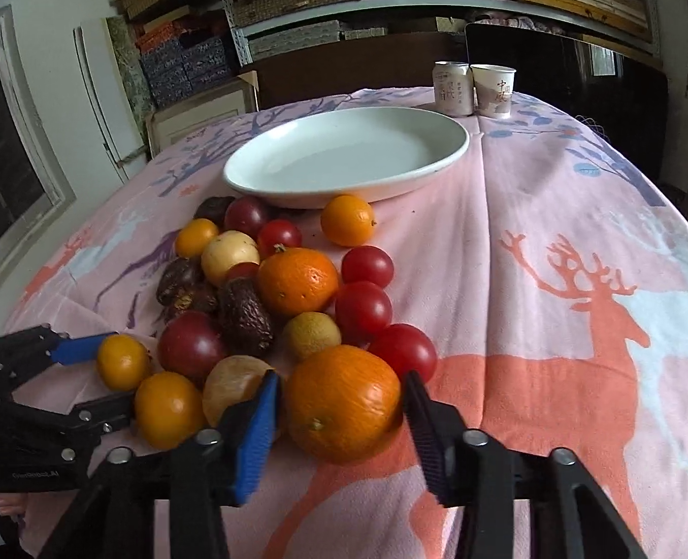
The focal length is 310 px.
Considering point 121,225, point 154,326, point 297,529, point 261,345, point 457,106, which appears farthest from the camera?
point 457,106

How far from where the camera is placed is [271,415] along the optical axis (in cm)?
10.0

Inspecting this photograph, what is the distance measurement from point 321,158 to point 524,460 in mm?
347

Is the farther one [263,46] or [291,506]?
[263,46]

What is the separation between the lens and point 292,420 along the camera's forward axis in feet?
0.34

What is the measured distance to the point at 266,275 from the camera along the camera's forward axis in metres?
0.16

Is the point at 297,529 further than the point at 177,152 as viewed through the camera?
No

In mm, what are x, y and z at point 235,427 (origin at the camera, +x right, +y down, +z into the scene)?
(-32, 43, 80)

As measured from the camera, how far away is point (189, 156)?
527mm

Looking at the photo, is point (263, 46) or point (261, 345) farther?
point (263, 46)

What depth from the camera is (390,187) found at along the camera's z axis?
22.2 cm

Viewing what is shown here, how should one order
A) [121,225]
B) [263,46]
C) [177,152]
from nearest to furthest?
[121,225] < [177,152] < [263,46]

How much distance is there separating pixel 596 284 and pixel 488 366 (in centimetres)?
10.4

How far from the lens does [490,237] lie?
0.654 ft

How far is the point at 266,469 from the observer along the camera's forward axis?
0.382 ft

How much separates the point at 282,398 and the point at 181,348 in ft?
0.20

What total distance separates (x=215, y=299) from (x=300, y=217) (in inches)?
4.35

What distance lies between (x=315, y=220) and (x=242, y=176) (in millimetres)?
115

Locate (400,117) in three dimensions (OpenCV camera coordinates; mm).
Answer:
(74, -215, 368)

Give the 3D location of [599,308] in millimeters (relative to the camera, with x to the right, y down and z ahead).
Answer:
(154, 15, 141)

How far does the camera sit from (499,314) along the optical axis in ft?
0.51

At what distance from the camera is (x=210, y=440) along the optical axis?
0.07 m

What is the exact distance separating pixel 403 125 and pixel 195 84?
1.42 meters
